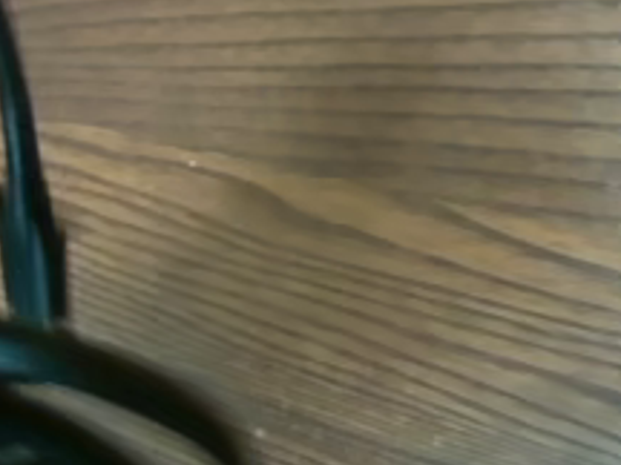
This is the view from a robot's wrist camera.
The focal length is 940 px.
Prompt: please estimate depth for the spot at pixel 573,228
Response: Maybe 234 millimeters.

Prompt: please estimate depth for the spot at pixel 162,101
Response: Maybe 311 millimeters.

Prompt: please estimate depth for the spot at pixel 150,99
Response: Maybe 314 millimeters.

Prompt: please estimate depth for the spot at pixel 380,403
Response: Maybe 272 millimeters.

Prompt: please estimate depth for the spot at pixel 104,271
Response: Maybe 334 millimeters.

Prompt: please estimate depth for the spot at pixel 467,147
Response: Maybe 250 millimeters.

